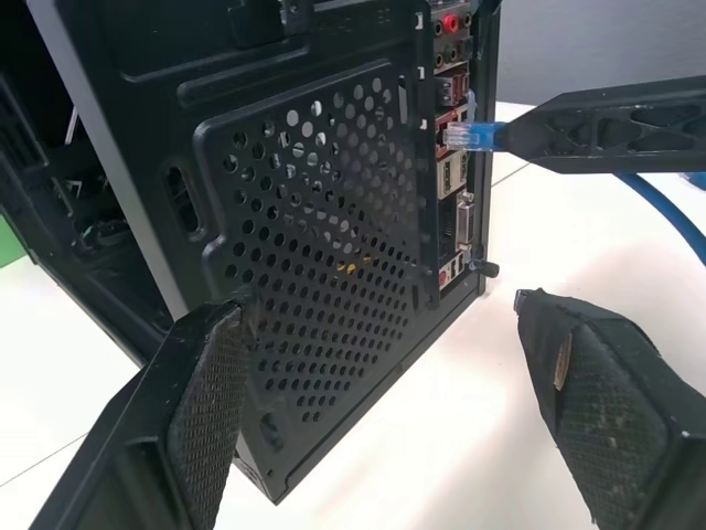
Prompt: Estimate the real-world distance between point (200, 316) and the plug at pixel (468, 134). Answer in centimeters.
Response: Approximately 14 centimeters.

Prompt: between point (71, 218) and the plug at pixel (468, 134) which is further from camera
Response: Point (71, 218) is the more distant one.

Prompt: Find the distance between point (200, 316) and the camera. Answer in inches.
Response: The camera is 3 inches from point (200, 316).

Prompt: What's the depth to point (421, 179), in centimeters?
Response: Depth: 20 centimeters.

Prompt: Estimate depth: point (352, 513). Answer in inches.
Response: The camera is 7 inches from point (352, 513).

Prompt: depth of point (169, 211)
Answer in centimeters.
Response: Maybe 11 centimeters.

